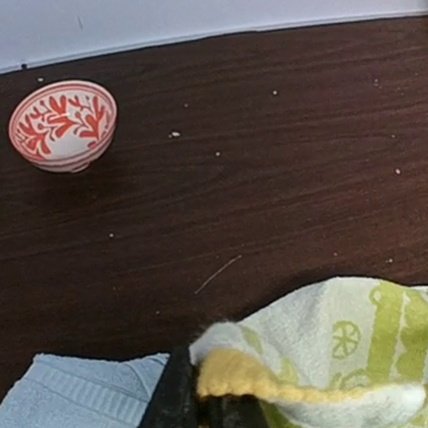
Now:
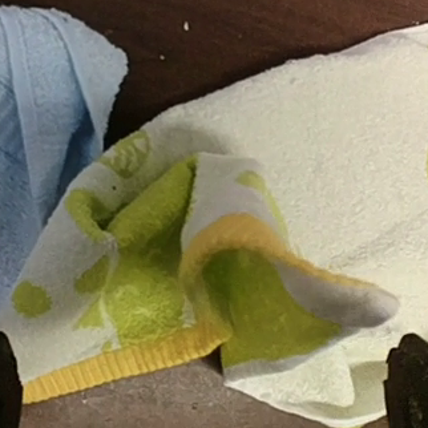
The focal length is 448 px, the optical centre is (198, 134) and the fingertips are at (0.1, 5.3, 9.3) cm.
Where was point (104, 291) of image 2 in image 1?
out of view
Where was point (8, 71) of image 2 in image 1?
[145, 393]
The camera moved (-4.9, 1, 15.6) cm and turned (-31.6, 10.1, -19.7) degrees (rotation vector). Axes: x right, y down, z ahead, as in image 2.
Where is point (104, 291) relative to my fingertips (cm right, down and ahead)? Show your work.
Match in image 1: out of view, so can't triangulate
Estimated depth ~ 17.3 cm
Right of the camera ~ -3.9 cm
Down from the camera ~ 6.4 cm
Offset = (right, down, depth) - fingertips = (-3.9, 6.4, 17.3) - (0.1, 5.3, 9.3) = (-4.0, 1.1, 8.0) cm
Between the fingers? no
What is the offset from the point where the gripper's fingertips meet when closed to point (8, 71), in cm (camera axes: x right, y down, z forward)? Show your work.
Match in image 1: (145, 393)
Lens distortion: too large to triangulate
Estimated depth ~ 15.6 cm
Right of the camera ~ -7.1 cm
Down from the camera ~ -2.4 cm
Offset = (right, down, depth) - fingertips = (-7.1, -2.4, 15.6) - (0.1, 5.3, 9.3) = (-7.2, -7.7, 6.3) cm
Between the fingers? no
